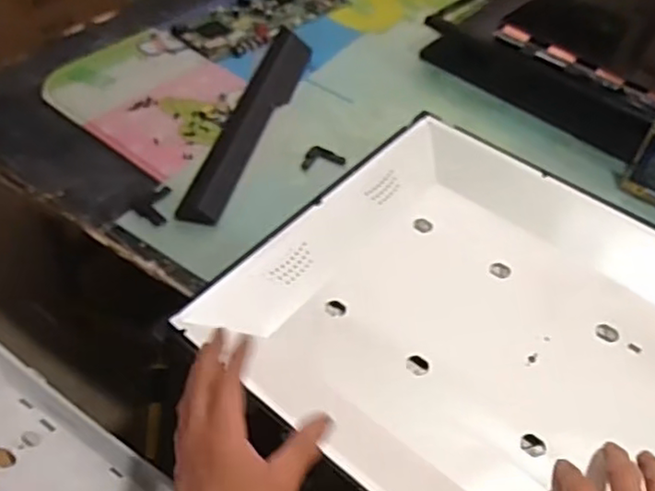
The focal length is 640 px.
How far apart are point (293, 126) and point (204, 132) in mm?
110

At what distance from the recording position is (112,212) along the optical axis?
680mm

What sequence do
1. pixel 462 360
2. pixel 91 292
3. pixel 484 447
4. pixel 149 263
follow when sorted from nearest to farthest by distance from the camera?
pixel 484 447 → pixel 462 360 → pixel 149 263 → pixel 91 292

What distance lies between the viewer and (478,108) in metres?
0.863

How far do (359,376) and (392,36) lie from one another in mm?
602

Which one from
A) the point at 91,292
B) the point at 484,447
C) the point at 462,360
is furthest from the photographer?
the point at 91,292

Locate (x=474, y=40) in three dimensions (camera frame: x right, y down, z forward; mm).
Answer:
(201, -279, 875)

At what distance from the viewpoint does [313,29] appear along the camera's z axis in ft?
3.111

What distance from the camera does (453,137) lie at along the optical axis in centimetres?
73.4

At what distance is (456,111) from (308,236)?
0.330m

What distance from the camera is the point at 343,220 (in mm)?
665

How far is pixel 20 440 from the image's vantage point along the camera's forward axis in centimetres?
57.3

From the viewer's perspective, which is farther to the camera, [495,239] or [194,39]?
[194,39]

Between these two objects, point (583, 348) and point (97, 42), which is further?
point (97, 42)

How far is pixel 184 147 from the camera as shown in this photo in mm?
748

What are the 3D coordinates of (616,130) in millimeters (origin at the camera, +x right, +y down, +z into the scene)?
(350, -139, 777)

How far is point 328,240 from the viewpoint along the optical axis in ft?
2.130

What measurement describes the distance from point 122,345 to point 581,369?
54.5 centimetres

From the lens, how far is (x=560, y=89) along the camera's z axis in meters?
0.812

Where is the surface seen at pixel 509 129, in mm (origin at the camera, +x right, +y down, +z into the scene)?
(239, -152, 839)

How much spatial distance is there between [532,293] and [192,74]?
51.4cm

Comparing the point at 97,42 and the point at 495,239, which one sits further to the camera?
the point at 97,42

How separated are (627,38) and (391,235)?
5.124 ft
